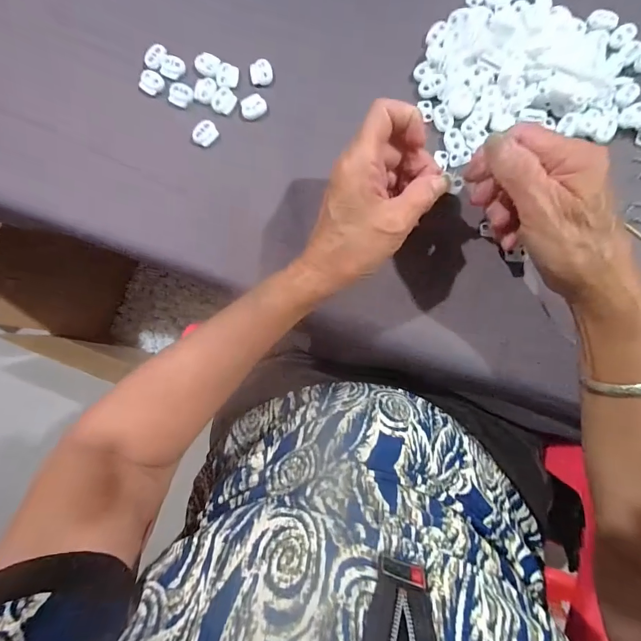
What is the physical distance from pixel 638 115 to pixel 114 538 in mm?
484

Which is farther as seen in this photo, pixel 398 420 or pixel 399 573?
pixel 398 420

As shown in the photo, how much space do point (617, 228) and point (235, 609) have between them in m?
0.285

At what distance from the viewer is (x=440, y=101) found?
31.0cm

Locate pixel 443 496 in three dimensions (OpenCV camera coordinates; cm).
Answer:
(9.1, 13.0, 27.1)

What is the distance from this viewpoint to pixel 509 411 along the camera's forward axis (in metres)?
0.346

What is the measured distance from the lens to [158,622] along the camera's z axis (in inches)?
6.76

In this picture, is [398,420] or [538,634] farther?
[398,420]

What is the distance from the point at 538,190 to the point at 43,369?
1391 millimetres

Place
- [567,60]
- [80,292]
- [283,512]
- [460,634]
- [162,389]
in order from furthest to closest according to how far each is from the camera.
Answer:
[80,292] > [567,60] > [162,389] > [283,512] > [460,634]

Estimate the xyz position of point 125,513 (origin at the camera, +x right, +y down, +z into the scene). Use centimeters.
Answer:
(-12.7, 12.5, 23.8)

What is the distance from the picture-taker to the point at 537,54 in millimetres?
286

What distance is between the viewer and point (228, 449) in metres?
0.351

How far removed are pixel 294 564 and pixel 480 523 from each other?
158 mm

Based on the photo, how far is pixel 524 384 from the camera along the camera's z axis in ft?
1.089

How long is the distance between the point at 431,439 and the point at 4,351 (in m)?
1.250

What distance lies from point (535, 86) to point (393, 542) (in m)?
0.354

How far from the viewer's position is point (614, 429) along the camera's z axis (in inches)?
9.57

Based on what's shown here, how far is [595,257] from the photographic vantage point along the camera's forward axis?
21.1 cm

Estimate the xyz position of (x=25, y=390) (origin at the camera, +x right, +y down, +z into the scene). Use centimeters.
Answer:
(-90.5, 21.4, 112.5)

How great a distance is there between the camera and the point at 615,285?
21.7 cm

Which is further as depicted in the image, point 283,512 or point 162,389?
point 162,389

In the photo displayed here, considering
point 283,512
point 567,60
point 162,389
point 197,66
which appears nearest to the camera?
point 283,512
